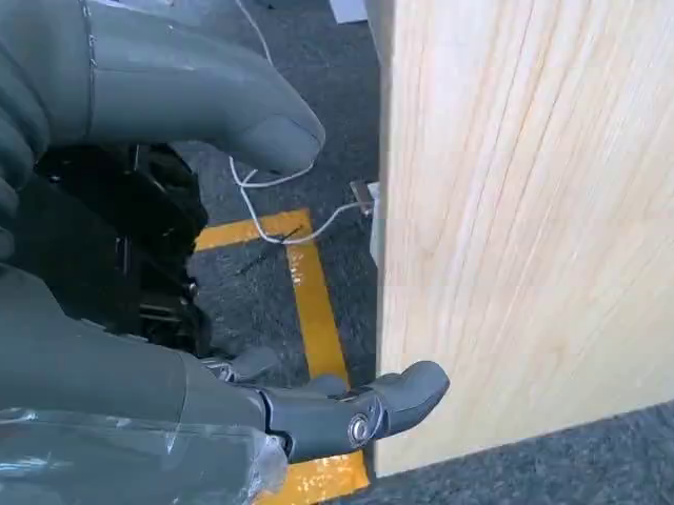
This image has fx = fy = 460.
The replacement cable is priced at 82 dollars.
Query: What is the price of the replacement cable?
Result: The replacement cable is priced at 82 dollars.
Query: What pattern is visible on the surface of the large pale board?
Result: Wood grain lines
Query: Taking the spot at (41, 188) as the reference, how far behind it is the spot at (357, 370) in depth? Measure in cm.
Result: Approximately 54.6 cm
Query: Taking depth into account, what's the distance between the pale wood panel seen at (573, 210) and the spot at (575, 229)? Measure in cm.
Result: Approximately 2.3 cm
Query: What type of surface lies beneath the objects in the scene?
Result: A dark grey, speckled floor
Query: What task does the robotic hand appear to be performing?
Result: Reaching towards a wooden board
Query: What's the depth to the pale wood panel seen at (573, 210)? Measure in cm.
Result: Approximately 30.6 cm
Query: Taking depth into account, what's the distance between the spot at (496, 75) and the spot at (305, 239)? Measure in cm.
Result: Approximately 83.7 cm
